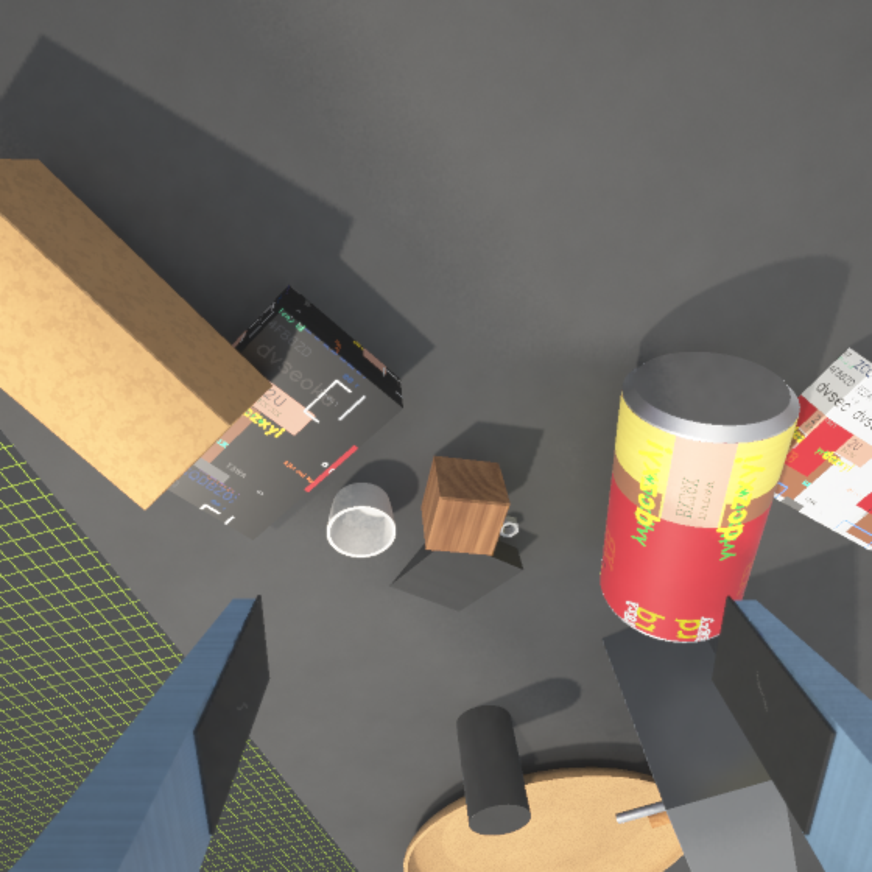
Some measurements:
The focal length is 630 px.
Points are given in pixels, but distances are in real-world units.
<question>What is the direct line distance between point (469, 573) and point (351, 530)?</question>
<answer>7 cm.</answer>
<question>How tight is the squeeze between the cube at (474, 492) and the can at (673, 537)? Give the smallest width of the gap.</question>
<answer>5 cm.</answer>
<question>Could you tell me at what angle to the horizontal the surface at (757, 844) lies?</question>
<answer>0 degrees.</answer>
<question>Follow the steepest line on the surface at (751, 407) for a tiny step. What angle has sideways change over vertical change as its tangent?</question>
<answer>0 degrees.</answer>
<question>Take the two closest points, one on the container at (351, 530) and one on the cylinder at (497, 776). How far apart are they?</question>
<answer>18 cm.</answer>
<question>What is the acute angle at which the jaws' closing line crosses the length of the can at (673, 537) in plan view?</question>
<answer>86 degrees.</answer>
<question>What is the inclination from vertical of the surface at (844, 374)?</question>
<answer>0 degrees.</answer>
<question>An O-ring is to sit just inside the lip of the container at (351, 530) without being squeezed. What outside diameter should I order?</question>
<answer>3 cm.</answer>
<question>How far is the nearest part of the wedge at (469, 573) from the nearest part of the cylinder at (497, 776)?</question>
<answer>10 cm.</answer>
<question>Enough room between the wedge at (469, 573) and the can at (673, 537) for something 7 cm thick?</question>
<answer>No.</answer>
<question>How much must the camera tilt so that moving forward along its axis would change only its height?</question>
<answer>35 degrees.</answer>
